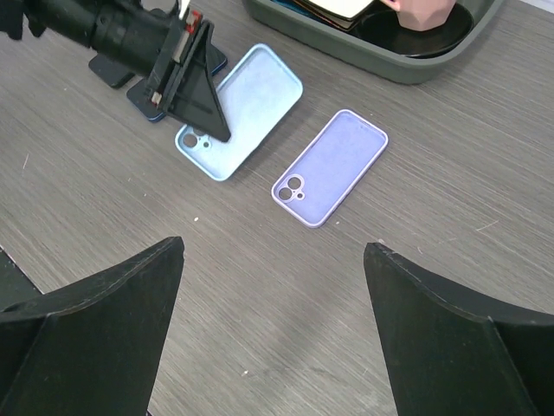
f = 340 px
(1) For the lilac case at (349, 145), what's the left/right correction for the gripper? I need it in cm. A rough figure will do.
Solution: Right by 9 centimeters
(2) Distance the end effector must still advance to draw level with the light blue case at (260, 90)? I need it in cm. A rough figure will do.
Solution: 28 centimeters
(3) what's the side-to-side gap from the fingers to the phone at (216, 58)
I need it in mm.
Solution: Left by 89 millimeters
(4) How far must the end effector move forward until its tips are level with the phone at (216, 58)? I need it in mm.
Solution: 401 millimeters
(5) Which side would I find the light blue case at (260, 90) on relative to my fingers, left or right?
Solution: Left
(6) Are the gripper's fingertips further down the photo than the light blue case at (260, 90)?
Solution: Yes
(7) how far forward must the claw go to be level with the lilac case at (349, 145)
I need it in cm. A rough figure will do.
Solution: 25 centimeters
